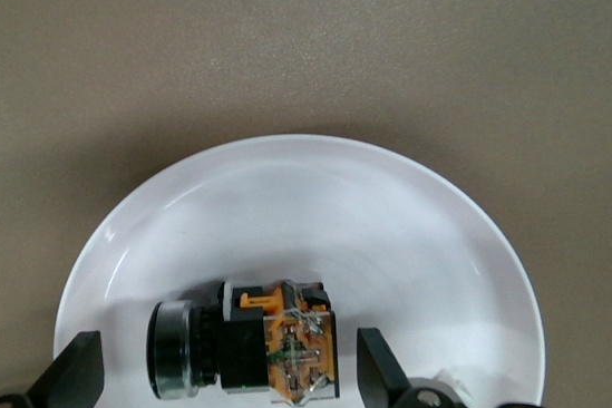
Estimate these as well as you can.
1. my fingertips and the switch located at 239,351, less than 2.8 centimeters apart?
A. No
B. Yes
B
